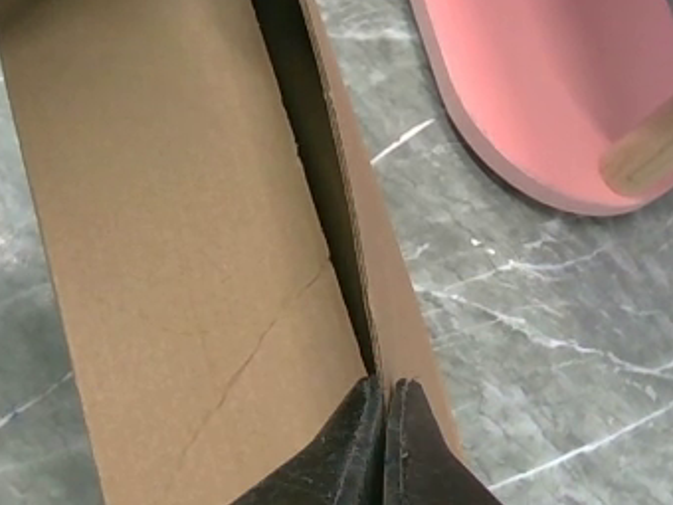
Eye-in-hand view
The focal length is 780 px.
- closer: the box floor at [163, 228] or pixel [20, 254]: The box floor at [163, 228].
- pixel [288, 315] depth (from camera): 17.5 cm.
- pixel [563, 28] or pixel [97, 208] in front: Pixel [97, 208].
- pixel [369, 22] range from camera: 46.0 cm.
